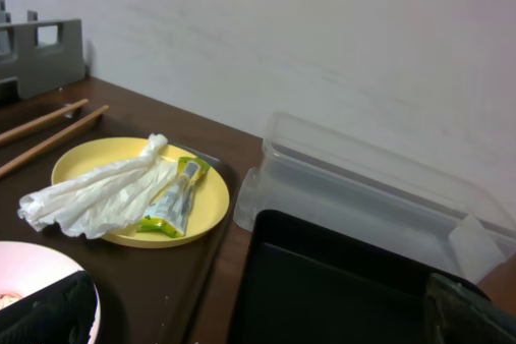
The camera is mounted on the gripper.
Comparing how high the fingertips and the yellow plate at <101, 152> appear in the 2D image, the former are lower.
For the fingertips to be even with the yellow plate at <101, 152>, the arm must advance 12 inches.
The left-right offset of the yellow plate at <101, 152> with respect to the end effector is 7 inches to the left.
